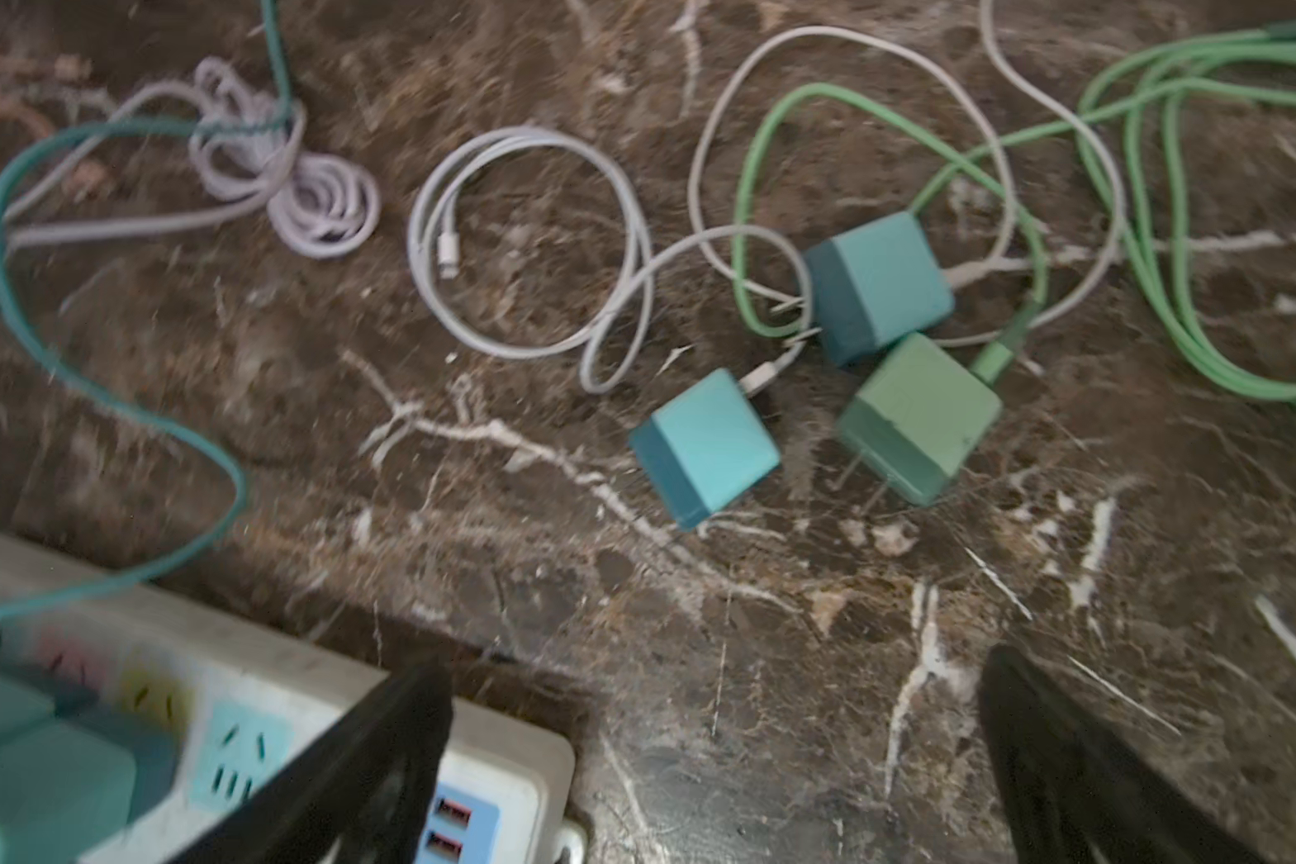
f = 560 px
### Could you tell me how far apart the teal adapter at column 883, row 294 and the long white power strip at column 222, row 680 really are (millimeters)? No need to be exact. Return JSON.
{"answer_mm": 280}

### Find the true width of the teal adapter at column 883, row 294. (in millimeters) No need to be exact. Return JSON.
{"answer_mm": 47}

